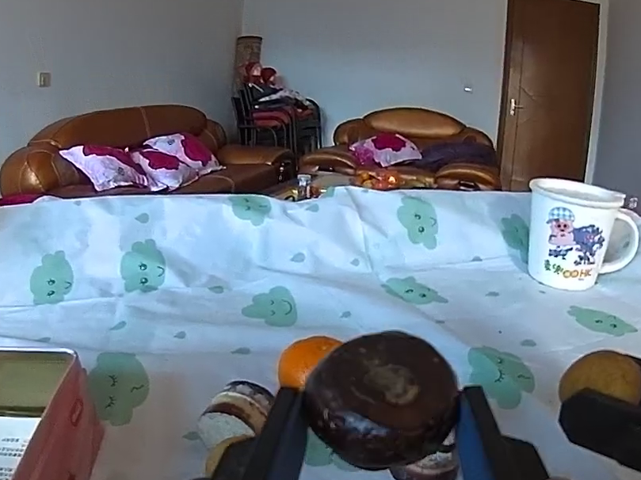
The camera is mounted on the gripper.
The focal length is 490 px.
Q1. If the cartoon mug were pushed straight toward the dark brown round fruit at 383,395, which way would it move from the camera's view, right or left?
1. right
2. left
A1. 2. left

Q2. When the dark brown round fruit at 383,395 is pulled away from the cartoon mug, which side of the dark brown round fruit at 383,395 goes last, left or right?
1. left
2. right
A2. 2. right

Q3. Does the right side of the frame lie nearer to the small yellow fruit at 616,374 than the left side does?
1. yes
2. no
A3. 1. yes

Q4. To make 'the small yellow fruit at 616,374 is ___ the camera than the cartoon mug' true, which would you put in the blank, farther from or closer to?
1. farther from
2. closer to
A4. 2. closer to

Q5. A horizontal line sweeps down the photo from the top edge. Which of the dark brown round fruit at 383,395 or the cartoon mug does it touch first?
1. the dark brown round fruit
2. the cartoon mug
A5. 2. the cartoon mug

